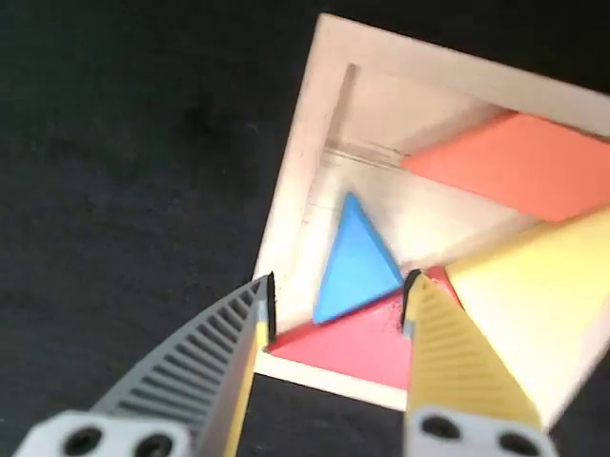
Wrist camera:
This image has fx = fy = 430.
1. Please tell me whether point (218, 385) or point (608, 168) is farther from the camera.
Probably point (608, 168).
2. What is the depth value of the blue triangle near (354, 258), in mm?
I'd say 137 mm.
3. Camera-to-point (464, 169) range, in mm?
It's 124 mm away.
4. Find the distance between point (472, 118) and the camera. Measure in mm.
The depth is 122 mm.
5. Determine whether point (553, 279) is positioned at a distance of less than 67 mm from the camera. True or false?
false
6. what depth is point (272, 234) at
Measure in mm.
It's 139 mm away.
